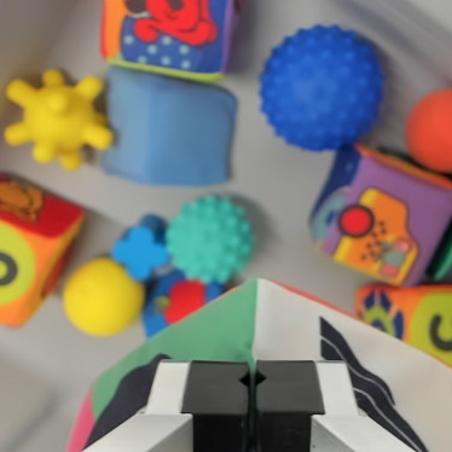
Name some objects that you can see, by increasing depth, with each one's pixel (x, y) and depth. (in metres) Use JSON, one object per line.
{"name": "blue spiky ball", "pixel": [322, 86], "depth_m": 0.391}
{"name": "yellow knobby toy", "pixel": [59, 119], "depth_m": 0.427}
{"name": "blue fabric block", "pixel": [168, 131], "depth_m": 0.438}
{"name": "teal spiky ball", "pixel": [210, 239], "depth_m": 0.451}
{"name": "yellow ball", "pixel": [100, 297], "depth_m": 0.463}
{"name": "blue knobby toy", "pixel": [142, 249], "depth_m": 0.470}

